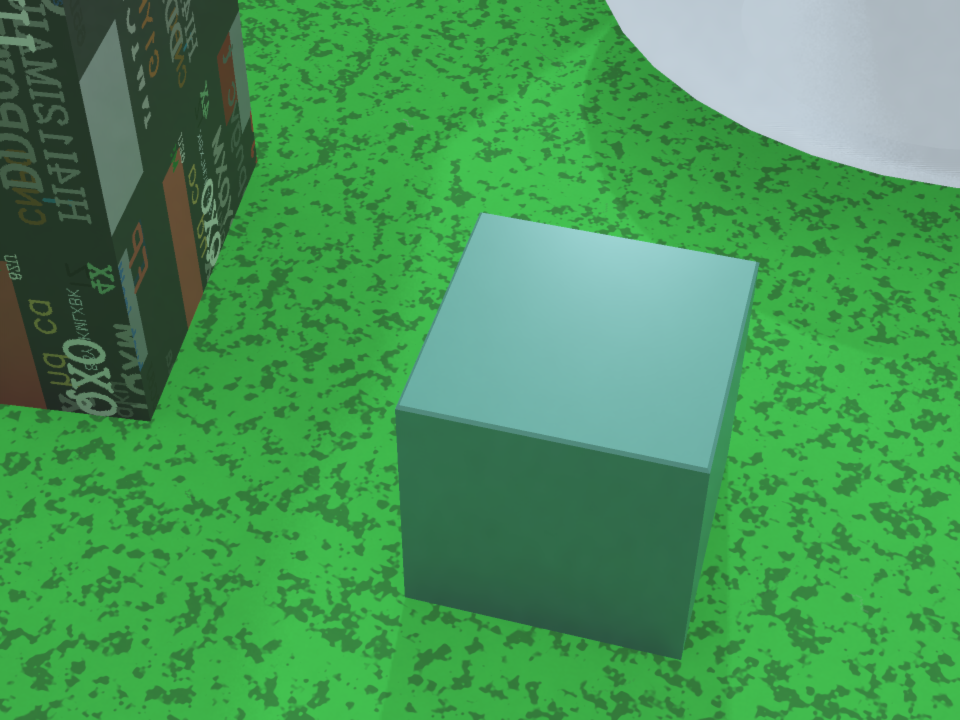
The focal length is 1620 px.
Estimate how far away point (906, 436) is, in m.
0.329
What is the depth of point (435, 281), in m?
0.362
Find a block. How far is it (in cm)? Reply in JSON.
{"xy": [572, 431], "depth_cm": 25.9}
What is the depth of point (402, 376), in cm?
34.1
